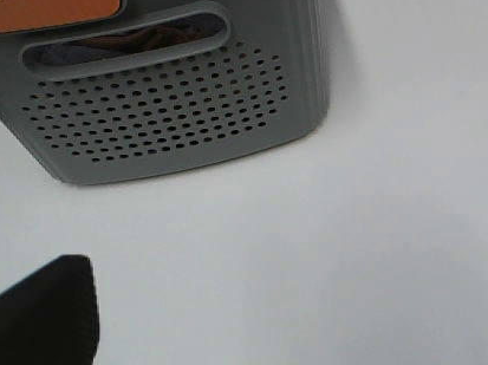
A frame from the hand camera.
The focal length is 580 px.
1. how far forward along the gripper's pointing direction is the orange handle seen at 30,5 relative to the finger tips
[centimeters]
20.6 centimeters.
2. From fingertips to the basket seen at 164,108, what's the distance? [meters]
About 0.292 meters straight-line.
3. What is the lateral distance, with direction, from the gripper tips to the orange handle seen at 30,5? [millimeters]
That's 143 millimeters to the left.
